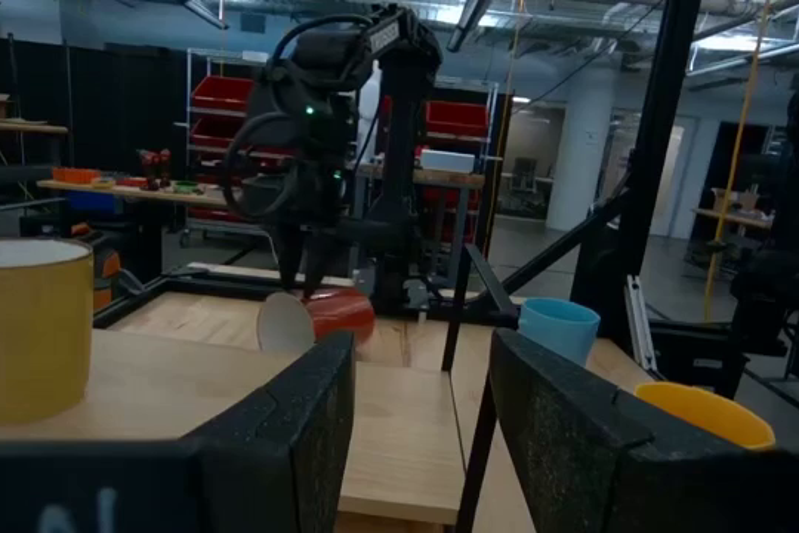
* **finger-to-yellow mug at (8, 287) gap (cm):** 31.8
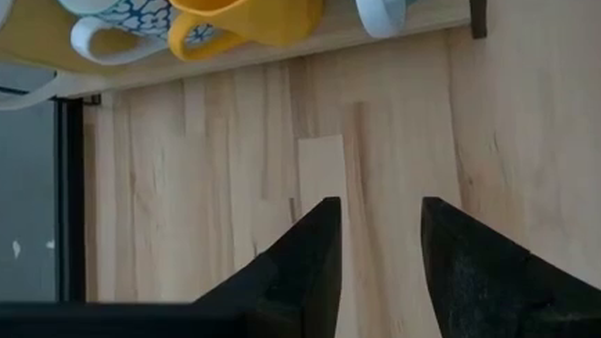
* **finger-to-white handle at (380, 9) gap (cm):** 16.0
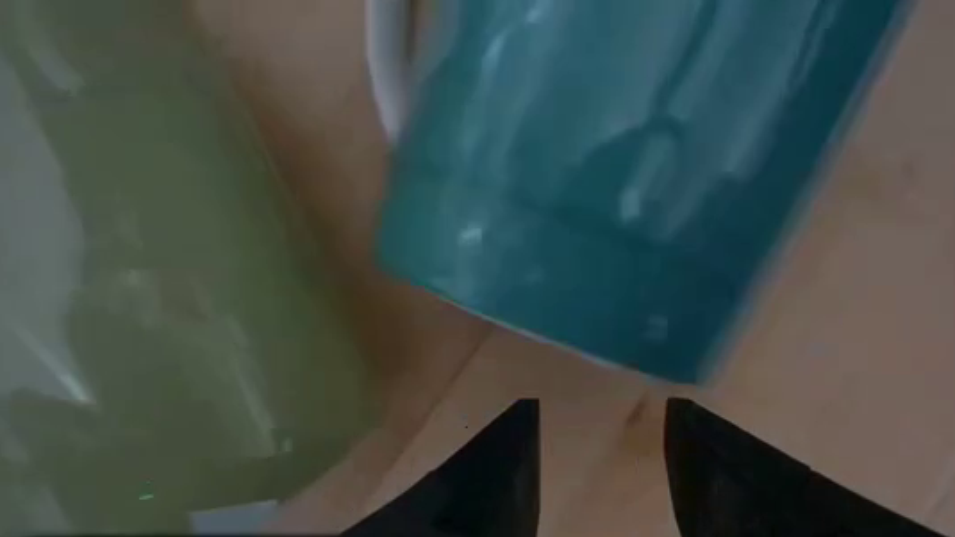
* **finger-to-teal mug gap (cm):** 5.5
